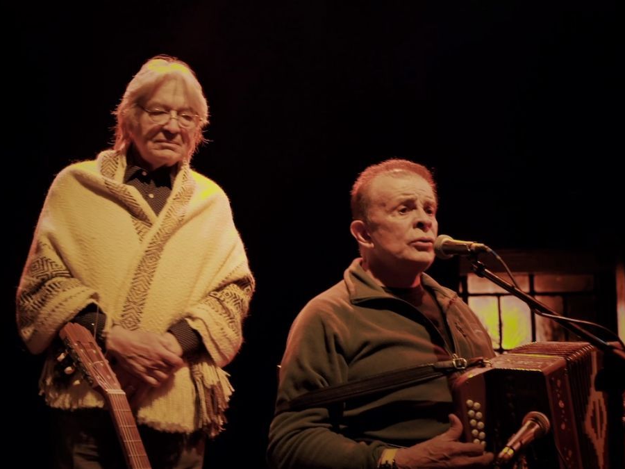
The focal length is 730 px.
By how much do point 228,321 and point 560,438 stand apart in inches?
40.0

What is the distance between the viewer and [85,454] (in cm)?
206

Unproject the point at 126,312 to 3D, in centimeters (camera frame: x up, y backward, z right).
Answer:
(-23, -216, -55)

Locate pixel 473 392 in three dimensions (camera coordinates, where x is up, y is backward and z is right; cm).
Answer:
(-44, -203, 45)

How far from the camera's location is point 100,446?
2077 millimetres

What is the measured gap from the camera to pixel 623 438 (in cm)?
203

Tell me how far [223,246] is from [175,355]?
1.33 ft

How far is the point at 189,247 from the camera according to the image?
2272 mm

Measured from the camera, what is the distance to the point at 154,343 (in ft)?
6.89

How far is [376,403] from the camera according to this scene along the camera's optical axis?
2340 mm

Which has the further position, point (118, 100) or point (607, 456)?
point (118, 100)

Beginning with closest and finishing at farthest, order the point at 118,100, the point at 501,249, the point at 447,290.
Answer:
the point at 447,290 < the point at 118,100 < the point at 501,249

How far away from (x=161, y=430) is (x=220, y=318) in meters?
0.37

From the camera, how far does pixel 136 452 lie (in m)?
1.94

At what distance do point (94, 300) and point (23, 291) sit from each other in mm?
215

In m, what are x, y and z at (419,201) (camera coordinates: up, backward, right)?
(0.12, -2.61, 0.38)

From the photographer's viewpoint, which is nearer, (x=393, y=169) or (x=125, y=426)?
(x=125, y=426)

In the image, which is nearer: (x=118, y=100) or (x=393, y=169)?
(x=393, y=169)

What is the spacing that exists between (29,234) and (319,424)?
5.80ft

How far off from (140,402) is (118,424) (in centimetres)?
18

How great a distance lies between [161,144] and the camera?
2.33 meters

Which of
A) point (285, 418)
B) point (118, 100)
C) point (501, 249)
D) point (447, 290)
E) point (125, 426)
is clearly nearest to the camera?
point (125, 426)

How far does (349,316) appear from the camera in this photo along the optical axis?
2474 millimetres
